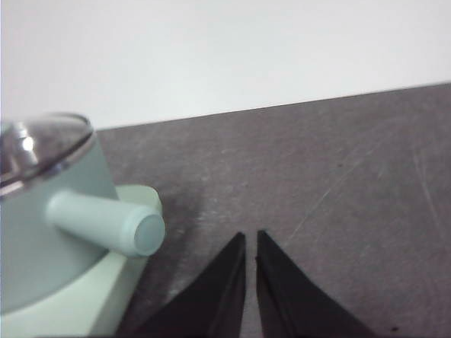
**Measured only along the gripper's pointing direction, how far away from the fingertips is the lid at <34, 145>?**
0.205 m

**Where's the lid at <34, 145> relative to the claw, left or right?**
Left

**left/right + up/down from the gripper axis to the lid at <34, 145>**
0.203 m left, then 0.031 m down

